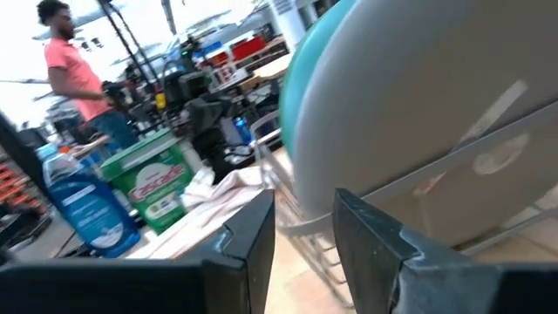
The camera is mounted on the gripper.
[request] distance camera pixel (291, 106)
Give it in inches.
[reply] ~9.6in.
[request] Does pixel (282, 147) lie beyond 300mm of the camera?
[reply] Yes.
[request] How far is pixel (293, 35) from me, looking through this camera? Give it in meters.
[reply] ~4.210m.
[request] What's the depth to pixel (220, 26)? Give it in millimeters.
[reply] ~4479mm.
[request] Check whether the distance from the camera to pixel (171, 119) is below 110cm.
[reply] Yes.
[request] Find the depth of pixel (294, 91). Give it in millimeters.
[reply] ~243mm.
